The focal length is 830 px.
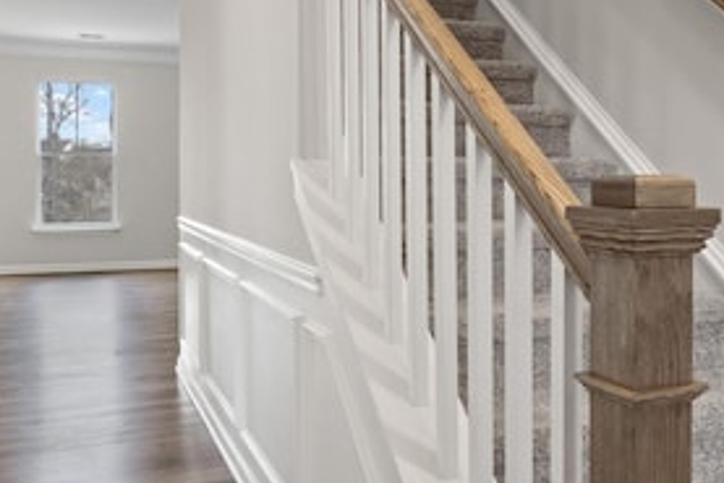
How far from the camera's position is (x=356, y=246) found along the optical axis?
1.99m

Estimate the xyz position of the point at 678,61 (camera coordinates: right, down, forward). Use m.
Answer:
(0.89, -0.51, 2.24)

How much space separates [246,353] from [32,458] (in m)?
1.16

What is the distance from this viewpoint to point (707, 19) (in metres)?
2.14

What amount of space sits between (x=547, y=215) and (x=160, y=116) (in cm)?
989

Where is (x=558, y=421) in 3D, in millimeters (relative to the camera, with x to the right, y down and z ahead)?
(257, 232, 1086)

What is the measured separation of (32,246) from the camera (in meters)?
10.2

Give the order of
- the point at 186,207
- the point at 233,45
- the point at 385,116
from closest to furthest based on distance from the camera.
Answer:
the point at 385,116 < the point at 233,45 < the point at 186,207

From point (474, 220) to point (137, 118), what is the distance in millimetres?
9650

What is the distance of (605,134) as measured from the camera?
99.3 inches

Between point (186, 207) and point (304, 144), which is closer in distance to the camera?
point (304, 144)

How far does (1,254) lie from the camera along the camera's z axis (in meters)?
10.0

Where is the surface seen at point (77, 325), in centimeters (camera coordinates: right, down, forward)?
(-215, 62, 667)

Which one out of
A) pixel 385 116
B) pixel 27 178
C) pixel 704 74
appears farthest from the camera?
pixel 27 178

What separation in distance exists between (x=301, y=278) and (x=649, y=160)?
1070mm

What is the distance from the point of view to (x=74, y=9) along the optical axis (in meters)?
7.90

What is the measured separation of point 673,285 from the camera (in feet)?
2.89

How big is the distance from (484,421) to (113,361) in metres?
4.42

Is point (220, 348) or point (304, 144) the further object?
point (220, 348)

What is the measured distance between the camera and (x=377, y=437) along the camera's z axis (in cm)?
175

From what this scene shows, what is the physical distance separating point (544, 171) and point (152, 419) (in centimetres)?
337

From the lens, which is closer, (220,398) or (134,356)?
(220,398)

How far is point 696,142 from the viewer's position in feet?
7.24
